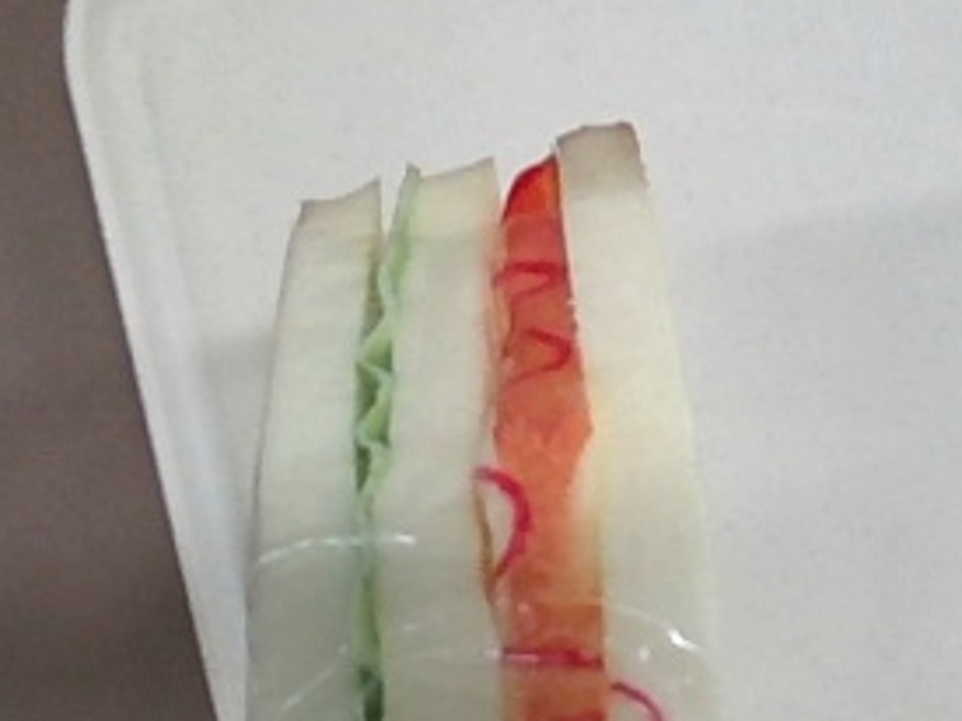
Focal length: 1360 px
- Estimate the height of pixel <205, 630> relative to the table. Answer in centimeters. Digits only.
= 0.0
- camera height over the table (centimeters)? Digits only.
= 27.8
